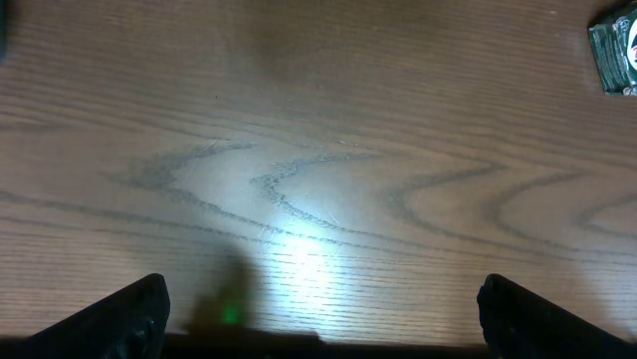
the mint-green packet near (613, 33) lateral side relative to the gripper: right
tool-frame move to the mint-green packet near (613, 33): right by 22.6 cm, up by 6.5 cm and forward by 20.2 cm
